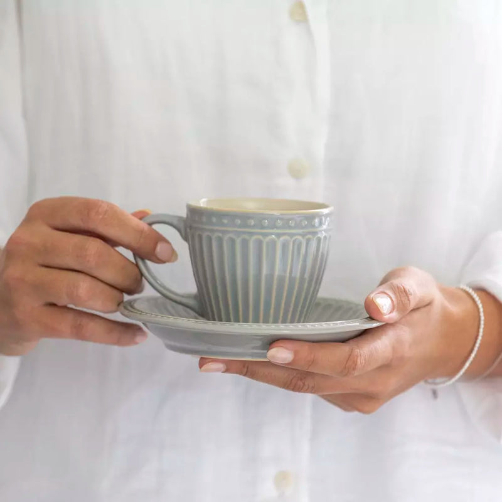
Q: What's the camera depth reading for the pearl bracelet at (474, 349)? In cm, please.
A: From the viewpoint of this photo, the pearl bracelet at (474, 349) is 67.8 cm away.
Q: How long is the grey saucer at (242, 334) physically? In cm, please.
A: A ruler laid along the grey saucer at (242, 334) would read about 14.1 cm.
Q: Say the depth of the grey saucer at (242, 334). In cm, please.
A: Measured from the camera, the grey saucer at (242, 334) is 53.4 cm away.
